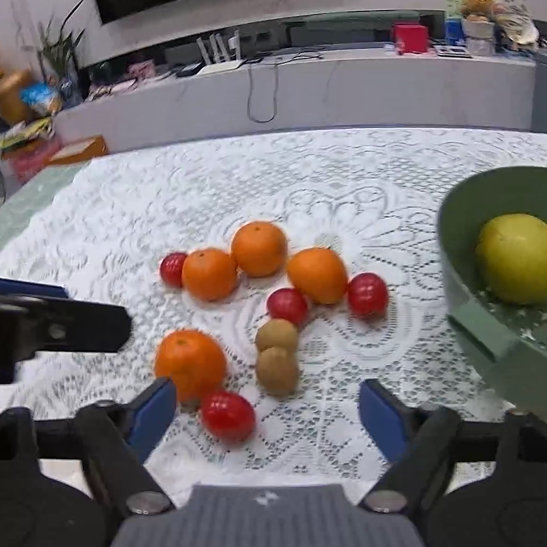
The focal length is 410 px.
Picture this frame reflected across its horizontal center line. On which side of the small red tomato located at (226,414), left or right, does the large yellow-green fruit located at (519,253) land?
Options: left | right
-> right
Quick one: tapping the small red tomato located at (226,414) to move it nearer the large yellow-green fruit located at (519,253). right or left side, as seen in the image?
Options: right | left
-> left
